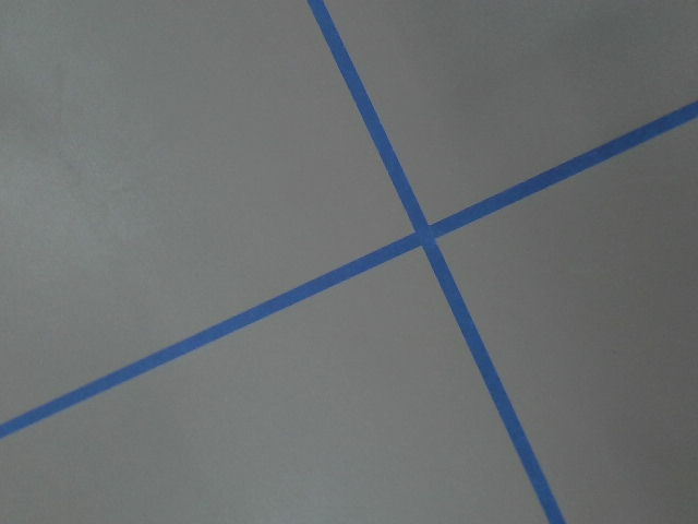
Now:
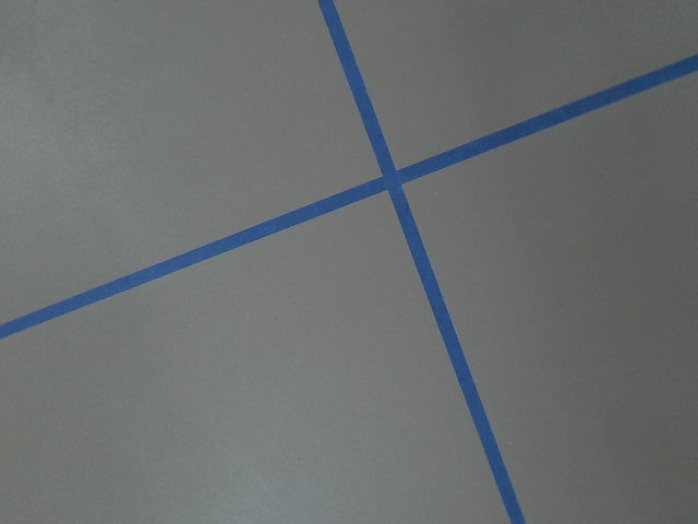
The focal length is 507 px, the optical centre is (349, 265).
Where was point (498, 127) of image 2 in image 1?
[529, 175]
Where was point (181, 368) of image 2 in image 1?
[220, 443]
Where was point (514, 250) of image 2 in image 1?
[557, 298]
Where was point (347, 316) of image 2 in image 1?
[389, 378]
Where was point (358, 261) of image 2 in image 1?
[396, 320]
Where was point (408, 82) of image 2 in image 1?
[433, 137]
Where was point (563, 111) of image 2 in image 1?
[593, 155]
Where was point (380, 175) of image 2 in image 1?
[412, 231]
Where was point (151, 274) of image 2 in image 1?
[184, 347]
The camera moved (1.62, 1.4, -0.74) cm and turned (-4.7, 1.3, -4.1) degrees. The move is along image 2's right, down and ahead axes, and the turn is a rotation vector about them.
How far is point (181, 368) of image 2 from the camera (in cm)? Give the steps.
Same point in image 1: (220, 443)
Lens distortion: small
Corrected for the turn = (220, 443) rotated by (4.7, -1.3, 4.1) degrees = (200, 389)
Shift in y = 389 - 368 = 21 px
Pixels from centre = 389 - 265 = 124 px
Depth = (focal length * move down - pixels from centre * move ahead) / shift = (507 * 1.4 - 124 * (-0.74)) / 21 = (709.8 - (-91.76)) / 21 = 801.56 / 21 = 38.2 cm
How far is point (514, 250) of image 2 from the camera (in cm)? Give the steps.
Same point in image 1: (557, 298)
Lens distortion: small
Corrected for the turn = (557, 298) rotated by (4.7, -1.3, 4.1) degrees = (542, 270)
Shift in x = 542 - 514 = 28 px
Pixels from centre = 542 - 349 = 193 px
Depth = (focal length * move right - pixels from centre * move ahead) / shift = (507 * 1.62 - 193 * (-0.74)) / 28 = (821.34 - (-142.82)) / 28 = 964.16 / 28 = 34.4 cm
